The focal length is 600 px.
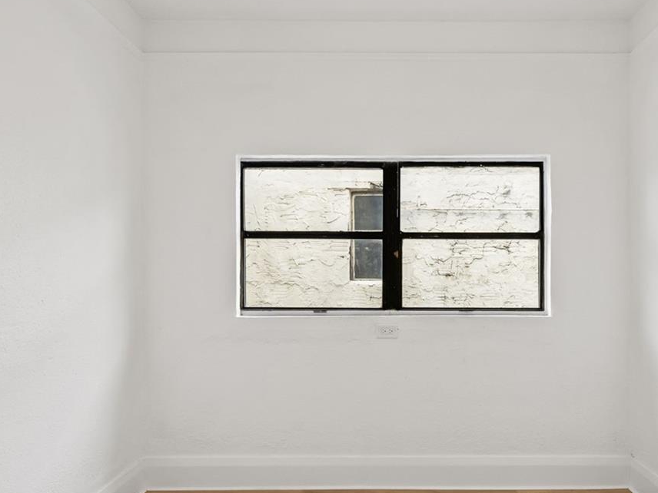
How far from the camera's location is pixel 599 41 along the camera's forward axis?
3514 mm

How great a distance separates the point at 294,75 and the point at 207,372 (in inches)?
72.5

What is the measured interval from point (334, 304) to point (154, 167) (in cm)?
134

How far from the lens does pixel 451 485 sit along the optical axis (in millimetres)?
3463

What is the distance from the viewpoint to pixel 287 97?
3.70 m

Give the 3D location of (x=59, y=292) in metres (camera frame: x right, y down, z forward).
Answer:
(-1.17, 0.21, 2.78)

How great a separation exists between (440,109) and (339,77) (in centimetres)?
63

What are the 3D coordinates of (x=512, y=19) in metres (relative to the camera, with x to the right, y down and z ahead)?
(1.08, -1.32, 3.53)

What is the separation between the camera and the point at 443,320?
3553 mm

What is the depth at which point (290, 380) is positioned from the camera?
3.61m

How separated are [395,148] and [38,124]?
73.3 inches

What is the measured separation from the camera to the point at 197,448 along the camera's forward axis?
11.9 ft

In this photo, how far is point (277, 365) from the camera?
143 inches

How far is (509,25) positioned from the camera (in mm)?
3563

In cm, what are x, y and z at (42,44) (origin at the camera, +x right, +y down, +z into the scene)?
(-118, -83, 273)

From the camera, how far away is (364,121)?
366 cm

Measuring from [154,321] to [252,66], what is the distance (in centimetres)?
162

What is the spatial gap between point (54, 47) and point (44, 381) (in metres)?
1.43
